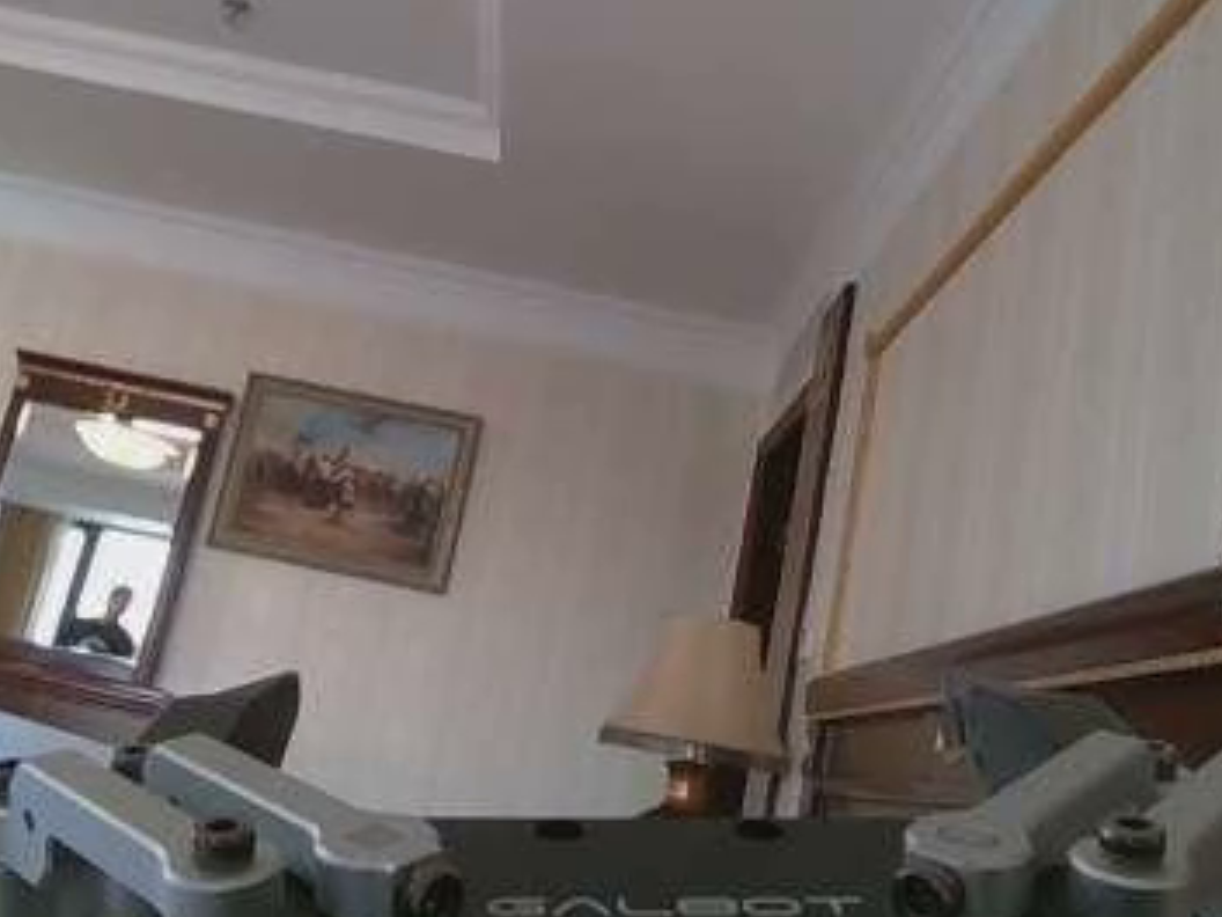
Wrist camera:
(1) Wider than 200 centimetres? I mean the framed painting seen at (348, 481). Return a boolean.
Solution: False
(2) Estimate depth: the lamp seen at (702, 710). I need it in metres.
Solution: Roughly 2.940 metres.
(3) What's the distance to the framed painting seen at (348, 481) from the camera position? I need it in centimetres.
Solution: It's 443.8 centimetres away.
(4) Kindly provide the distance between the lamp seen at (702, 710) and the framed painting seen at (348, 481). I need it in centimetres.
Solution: Just about 184.3 centimetres.
